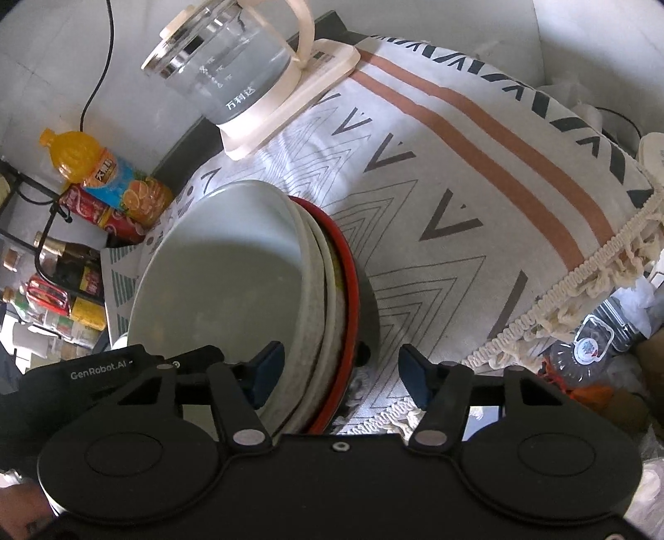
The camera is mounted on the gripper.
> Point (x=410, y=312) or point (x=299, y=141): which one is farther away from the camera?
Point (x=299, y=141) is more distant.
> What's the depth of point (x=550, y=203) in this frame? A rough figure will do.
I'd say 163 mm.
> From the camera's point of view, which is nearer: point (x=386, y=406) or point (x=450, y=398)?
Point (x=450, y=398) is nearer.
